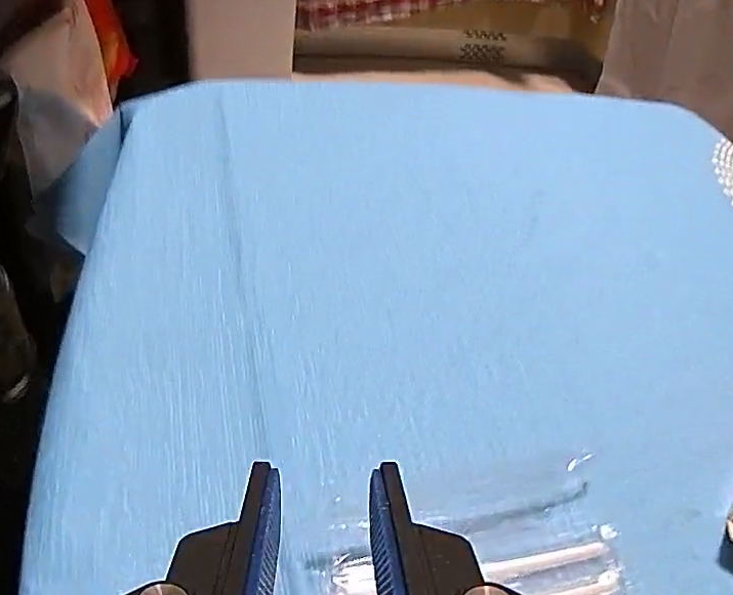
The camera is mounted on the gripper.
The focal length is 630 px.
- Check which of point column 625, row 438 and point column 145, row 192 is farther from the camera.
- point column 145, row 192
- Could you estimate how far point column 392, row 2 is from the camera, in cm?
- 106.9 cm
- For this photo, is point column 460, row 310 or point column 472, row 440 closer to the camera?
- point column 472, row 440
- Which is nearer in depth, point column 211, row 190 or point column 517, row 587?
- point column 517, row 587
- Kindly provide the distance between point column 211, row 190 and point column 392, row 2. [cm]
- 90.7 cm
- Point column 460, row 310 and point column 625, row 438: distance, in cm?
- 8.9 cm
